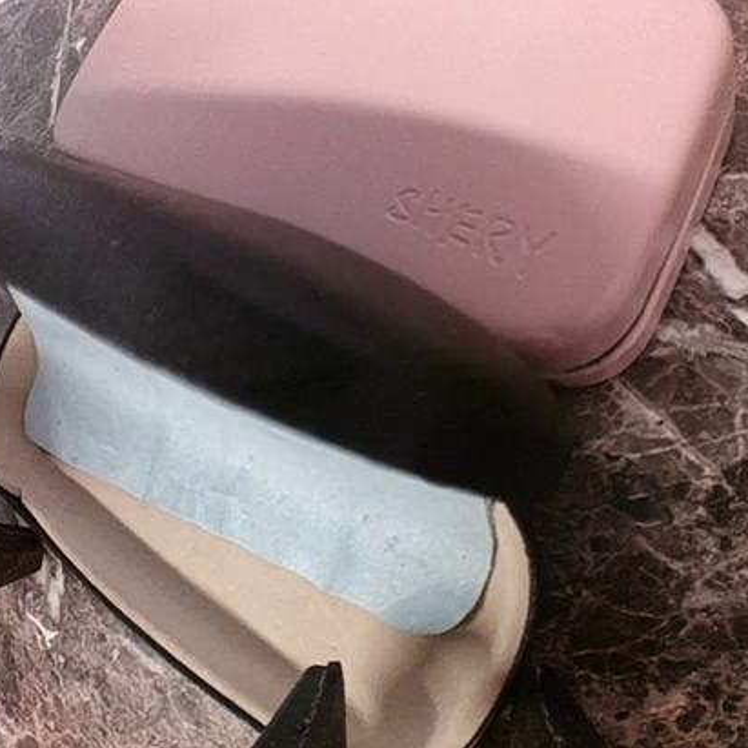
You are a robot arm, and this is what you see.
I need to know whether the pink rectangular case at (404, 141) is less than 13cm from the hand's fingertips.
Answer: yes
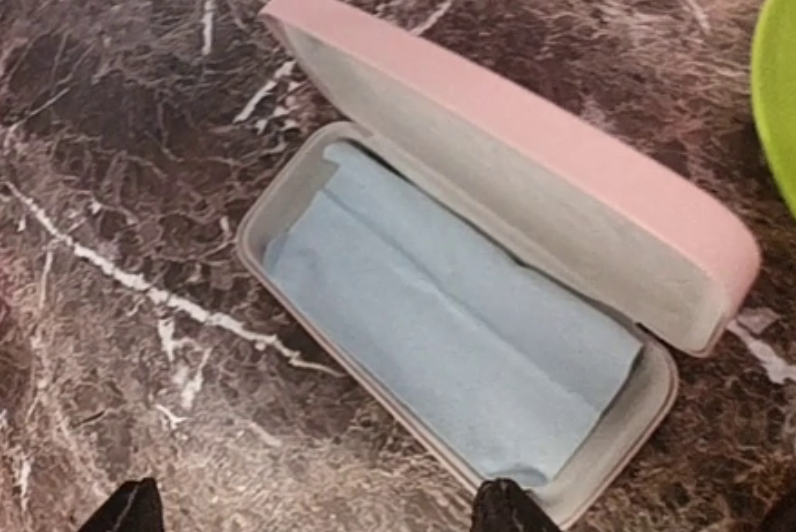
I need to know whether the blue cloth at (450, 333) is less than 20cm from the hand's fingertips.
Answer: yes
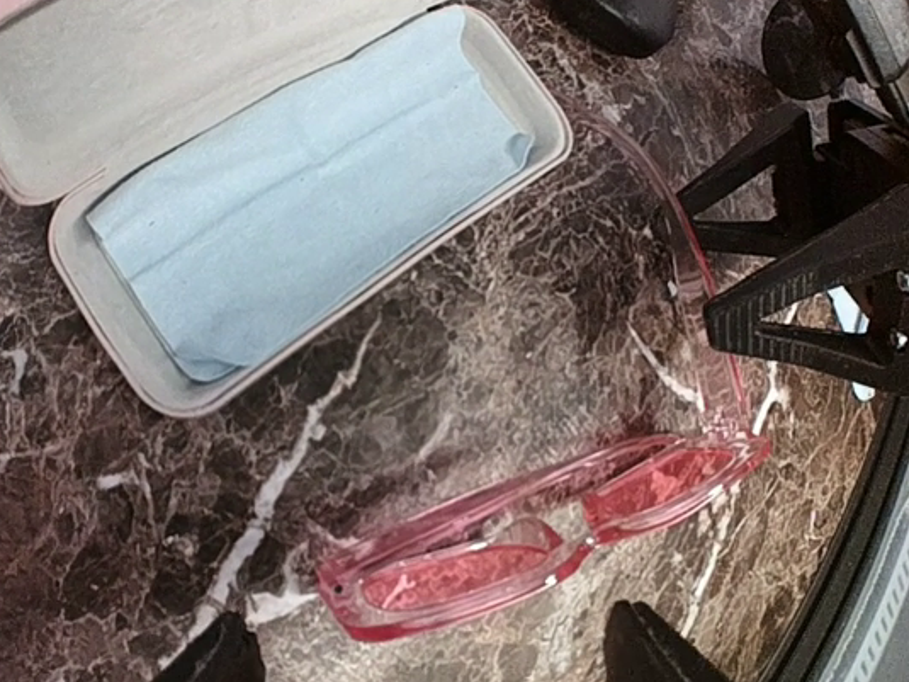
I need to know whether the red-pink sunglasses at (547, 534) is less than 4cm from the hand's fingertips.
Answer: no
